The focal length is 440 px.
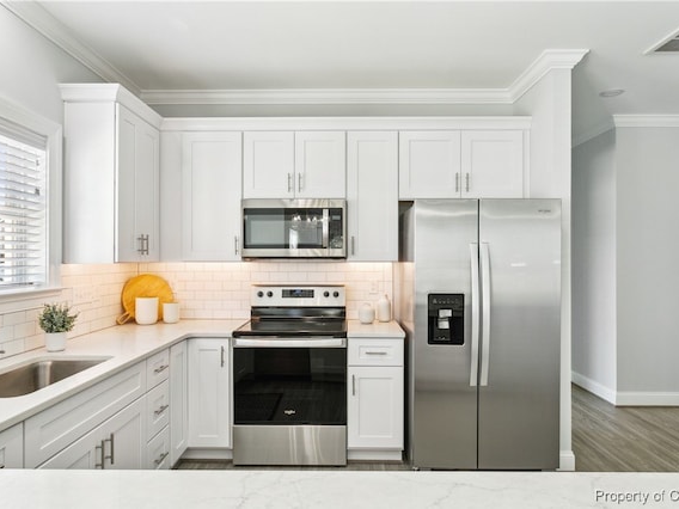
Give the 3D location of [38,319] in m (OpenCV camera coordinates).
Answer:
(-1.60, 0.35, 2.35)

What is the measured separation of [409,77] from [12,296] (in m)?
2.80

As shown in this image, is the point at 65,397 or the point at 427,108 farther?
the point at 427,108

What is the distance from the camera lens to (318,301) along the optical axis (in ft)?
11.3

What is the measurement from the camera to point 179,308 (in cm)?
352

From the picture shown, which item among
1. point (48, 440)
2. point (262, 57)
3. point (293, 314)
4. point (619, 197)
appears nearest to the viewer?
point (48, 440)

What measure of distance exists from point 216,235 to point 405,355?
161 centimetres

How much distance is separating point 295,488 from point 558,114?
2829mm

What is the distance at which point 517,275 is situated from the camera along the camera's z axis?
2667 mm

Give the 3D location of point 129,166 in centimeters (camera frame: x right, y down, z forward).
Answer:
(-132, -55, 279)

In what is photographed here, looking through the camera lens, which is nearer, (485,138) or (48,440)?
(48,440)

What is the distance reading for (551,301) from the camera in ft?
8.75

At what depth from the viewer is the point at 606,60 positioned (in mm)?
2903

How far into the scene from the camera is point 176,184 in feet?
10.7

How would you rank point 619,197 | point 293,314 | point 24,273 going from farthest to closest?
1. point 619,197
2. point 293,314
3. point 24,273

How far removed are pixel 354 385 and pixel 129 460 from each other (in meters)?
1.36

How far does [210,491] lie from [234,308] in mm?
2798

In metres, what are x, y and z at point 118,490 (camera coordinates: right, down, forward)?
(-0.42, 0.45, 0.83)

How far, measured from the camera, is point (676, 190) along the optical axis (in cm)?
420

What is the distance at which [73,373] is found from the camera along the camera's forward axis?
7.29 feet

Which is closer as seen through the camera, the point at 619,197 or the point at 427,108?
the point at 427,108

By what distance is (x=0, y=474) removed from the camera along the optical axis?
912 mm

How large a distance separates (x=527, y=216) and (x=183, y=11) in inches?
89.0
